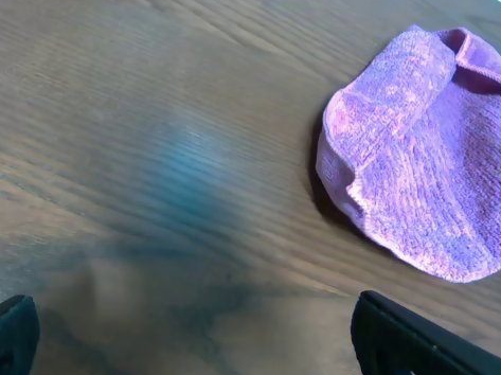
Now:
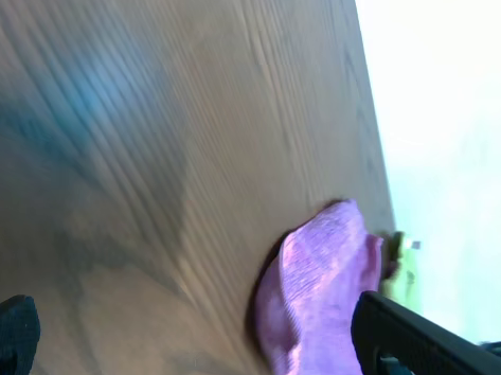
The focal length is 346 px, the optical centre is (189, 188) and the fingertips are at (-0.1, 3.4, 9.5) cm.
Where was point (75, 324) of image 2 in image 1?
out of view
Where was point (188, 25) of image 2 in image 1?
[168, 77]
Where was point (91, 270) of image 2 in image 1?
[213, 323]
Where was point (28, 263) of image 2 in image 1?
[158, 349]
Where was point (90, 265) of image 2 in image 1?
[210, 319]
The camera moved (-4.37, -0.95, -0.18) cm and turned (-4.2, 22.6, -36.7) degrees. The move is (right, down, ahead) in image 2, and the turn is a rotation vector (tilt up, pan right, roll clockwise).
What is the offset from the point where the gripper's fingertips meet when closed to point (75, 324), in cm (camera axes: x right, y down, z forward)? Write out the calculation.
Same point in image 1: out of view, so can't triangulate
Depth by eye ≈ 16.0 cm
Right of the camera = (x - centre x) × depth / focal length = (75 - 189) × 16.0 / 346 = -5.3 cm
Down from the camera = (y - centre y) × depth / focal length = (324 - 188) × 16.0 / 346 = 6.3 cm
From the fingertips = (right, down, depth) - fingertips = (-5.3, 6.3, 16.0) - (-0.1, 3.4, 9.5) = (-5.2, 2.9, 6.5) cm
Would closing now pinch that exact spot? no
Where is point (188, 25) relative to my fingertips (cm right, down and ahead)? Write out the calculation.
Same point in image 1: (168, 77)
Lens distortion: small
With the camera's turn undone = (168, 77) rotated by (4.2, -22.6, 36.7) degrees = (118, 7)
Disparity in x = 118 - 188 = -70 px
Pixels from centre = 118 - 189 = -71 px
Depth = (focal length × move right - pixels from centre × move ahead) / disparity = (346 × (-4.37) - (-71) × (-0.18)) / (-70) = (-1512.02 - 12.78) / (-70) = -1524.8 / (-70) = 21.8 cm
Right of the camera = (x - centre x) × depth / focal length = (188 - 189) × 21.8 / 346 = -0.1 cm
Down from the camera = (y - centre y) × depth / focal length = (25 - 188) × 21.8 / 346 = -10.3 cm
From the fingertips = (right, down, depth) - fingertips = (-0.1, -10.3, 21.8) - (-0.1, 3.4, 9.5) = (0.0, -13.7, 12.3) cm
Would closing now pinch that exact spot? no
